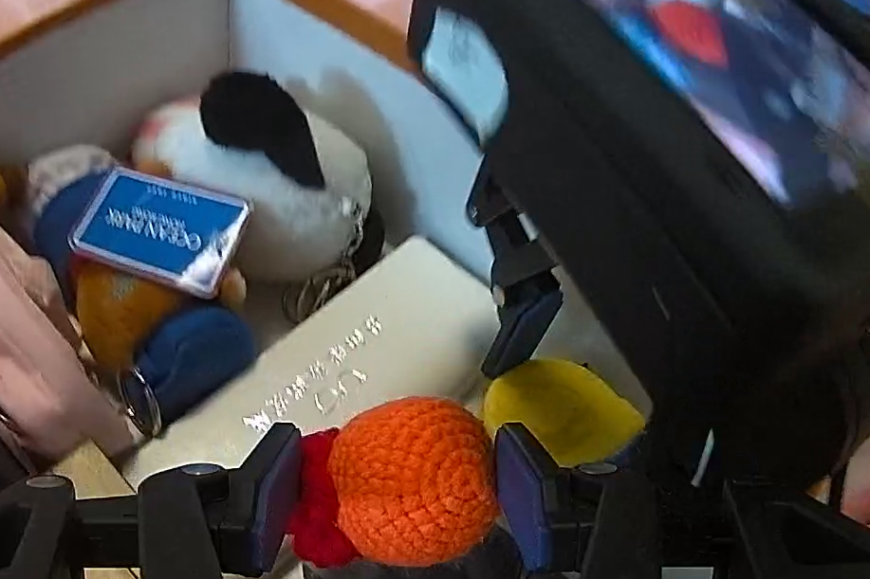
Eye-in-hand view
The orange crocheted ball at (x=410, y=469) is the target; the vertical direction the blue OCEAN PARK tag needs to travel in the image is down.
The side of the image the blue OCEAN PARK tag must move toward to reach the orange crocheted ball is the right.
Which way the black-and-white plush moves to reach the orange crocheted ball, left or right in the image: right.
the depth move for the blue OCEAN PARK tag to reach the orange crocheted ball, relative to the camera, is closer
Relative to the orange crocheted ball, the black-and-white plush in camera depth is farther.
